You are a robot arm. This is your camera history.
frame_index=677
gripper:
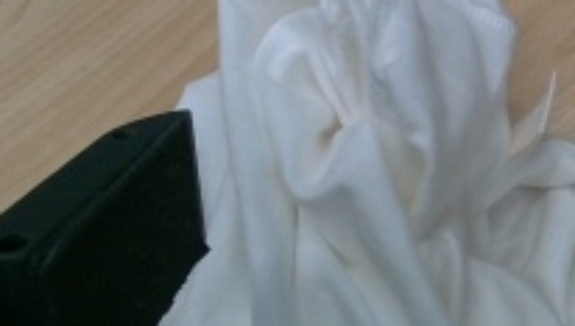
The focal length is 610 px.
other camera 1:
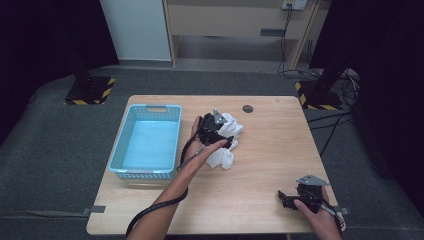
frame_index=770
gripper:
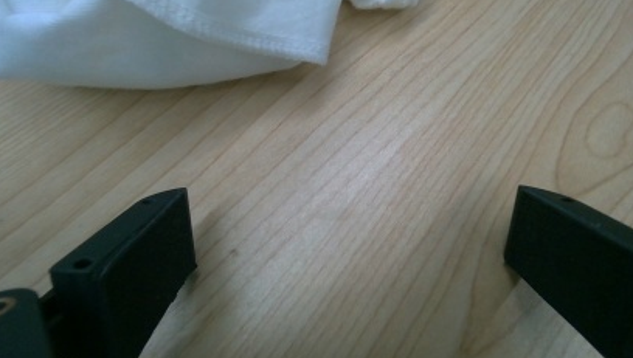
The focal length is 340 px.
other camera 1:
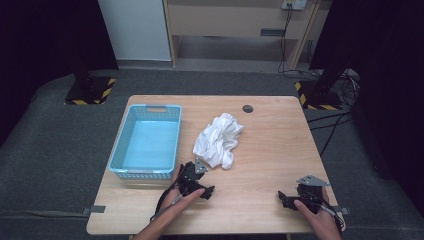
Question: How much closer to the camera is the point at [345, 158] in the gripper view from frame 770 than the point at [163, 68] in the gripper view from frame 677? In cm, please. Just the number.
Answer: 17.2

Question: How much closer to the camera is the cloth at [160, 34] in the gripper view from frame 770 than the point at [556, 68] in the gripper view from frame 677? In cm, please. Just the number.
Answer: 12.4

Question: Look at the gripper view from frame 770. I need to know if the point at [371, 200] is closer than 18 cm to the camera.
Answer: Yes.

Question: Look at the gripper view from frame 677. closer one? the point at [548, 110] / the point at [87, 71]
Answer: point at [548, 110]

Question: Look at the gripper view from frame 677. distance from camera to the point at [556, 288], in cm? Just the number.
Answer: 17.8

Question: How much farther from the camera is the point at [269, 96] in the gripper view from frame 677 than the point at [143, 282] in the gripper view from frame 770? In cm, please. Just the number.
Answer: 9.0

